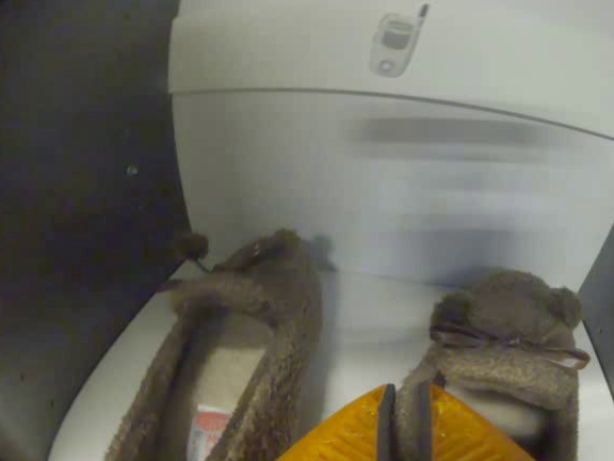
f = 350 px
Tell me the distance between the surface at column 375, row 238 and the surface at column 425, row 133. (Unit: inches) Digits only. 4.0
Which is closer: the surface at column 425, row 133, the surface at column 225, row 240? surface at column 425, row 133
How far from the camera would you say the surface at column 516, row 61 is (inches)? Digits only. 6.3
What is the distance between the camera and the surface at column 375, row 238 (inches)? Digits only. 10.6
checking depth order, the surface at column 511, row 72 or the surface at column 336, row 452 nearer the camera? surface at column 336, row 452
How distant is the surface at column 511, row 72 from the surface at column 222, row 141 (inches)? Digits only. 8.3
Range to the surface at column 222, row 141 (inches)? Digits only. 10.3
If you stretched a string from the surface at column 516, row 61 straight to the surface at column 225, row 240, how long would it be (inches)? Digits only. 11.3
